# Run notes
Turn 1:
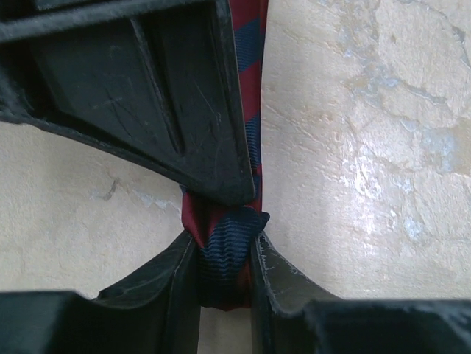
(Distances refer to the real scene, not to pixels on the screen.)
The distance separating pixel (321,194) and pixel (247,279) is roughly 0.06 m.
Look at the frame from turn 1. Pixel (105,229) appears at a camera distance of 0.16 m.
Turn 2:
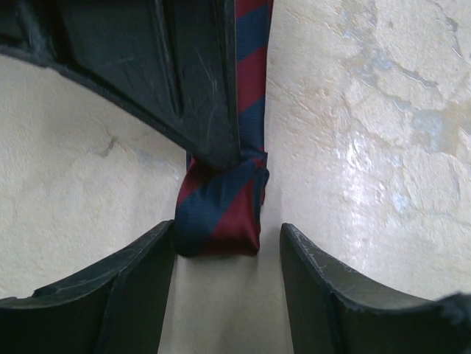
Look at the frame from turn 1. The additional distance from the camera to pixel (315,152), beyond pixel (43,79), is 0.07 m.
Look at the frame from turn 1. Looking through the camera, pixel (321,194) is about 0.16 m away.
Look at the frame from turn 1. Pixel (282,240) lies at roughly 0.15 m from the camera.
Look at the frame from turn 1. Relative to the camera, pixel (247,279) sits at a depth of 0.13 m.
